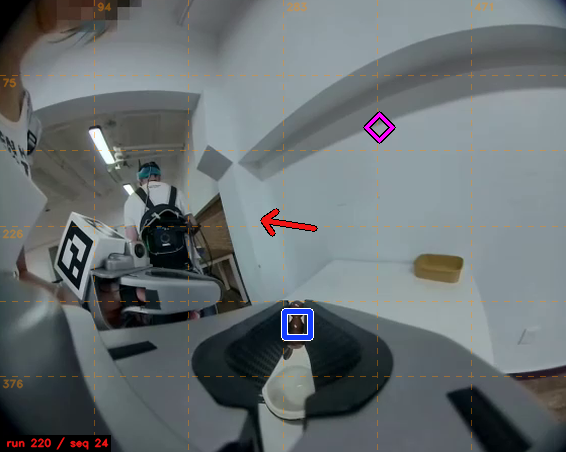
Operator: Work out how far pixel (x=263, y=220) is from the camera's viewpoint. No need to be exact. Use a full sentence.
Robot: Measured from the camera, pixel (x=263, y=220) is 114 cm away.
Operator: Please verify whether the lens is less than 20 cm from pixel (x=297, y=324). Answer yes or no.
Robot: yes
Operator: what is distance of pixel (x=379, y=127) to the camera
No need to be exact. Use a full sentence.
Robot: The camera sees pixel (x=379, y=127) at a depth of 48 cm.
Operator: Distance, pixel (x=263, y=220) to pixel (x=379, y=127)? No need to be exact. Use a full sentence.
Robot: The Euclidean distance from pixel (x=263, y=220) to pixel (x=379, y=127) measures 92 cm.
